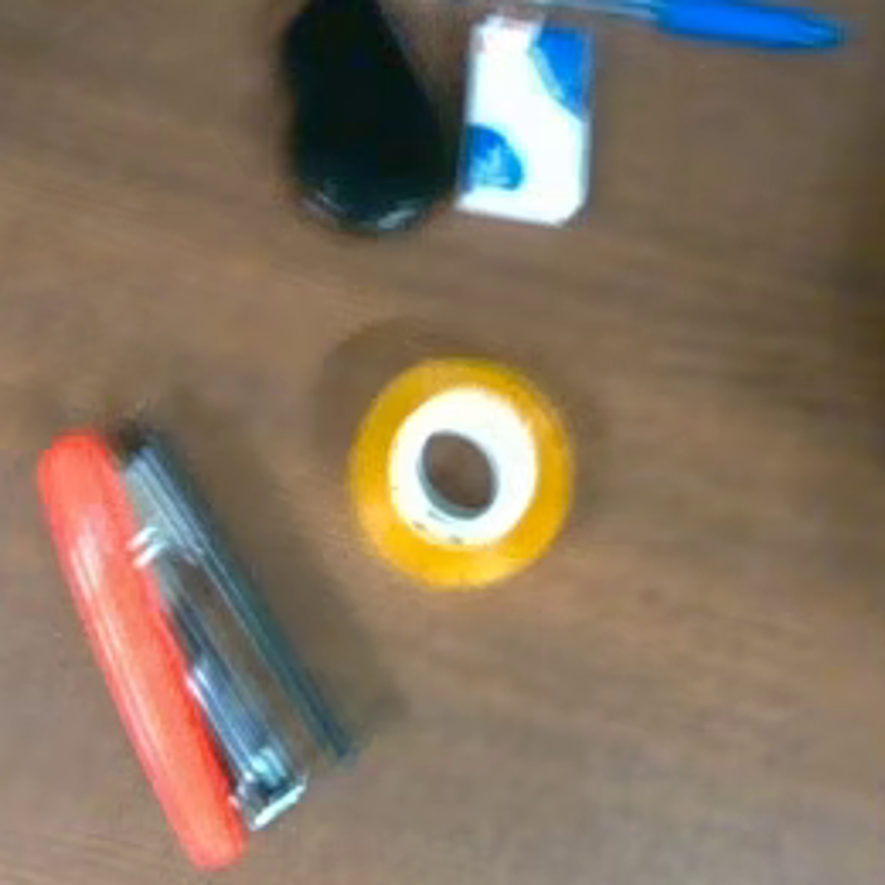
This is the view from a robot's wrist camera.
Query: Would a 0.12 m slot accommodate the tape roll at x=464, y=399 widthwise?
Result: yes
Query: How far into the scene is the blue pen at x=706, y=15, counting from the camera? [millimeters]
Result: Maybe 321 mm.
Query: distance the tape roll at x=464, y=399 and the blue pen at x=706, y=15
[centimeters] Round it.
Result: They're about 14 cm apart.
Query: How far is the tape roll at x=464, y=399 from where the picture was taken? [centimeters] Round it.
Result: It's about 28 cm away.
